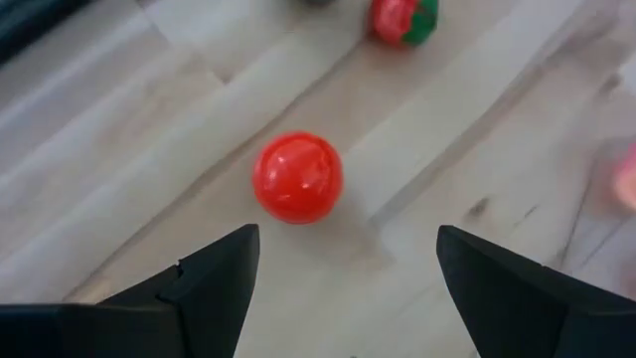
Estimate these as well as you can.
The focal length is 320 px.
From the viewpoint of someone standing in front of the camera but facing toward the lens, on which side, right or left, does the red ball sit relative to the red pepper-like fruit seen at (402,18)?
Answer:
Right.
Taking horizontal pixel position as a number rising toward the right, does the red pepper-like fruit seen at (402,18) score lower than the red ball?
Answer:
No.
